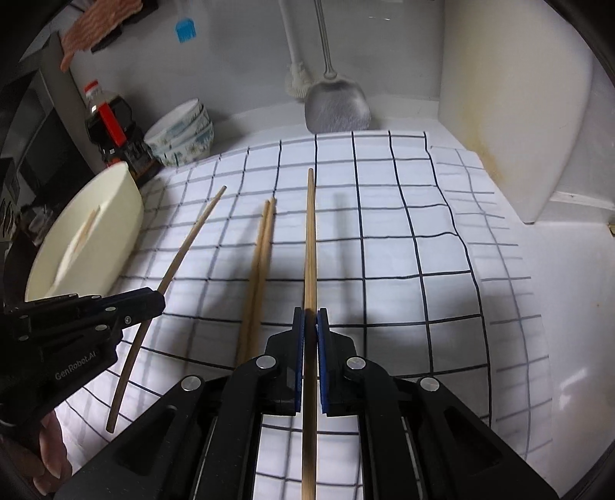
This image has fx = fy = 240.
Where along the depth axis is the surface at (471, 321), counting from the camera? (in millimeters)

143 millimeters or so.

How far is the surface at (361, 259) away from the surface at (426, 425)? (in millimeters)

I'd say 153 millimeters.

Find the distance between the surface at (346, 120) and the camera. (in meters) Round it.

Approximately 0.28 meters.

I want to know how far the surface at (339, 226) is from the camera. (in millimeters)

Roughly 218 millimeters from the viewpoint.

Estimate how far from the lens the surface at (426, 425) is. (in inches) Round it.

That's 2 inches.

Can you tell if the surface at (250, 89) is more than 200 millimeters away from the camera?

yes

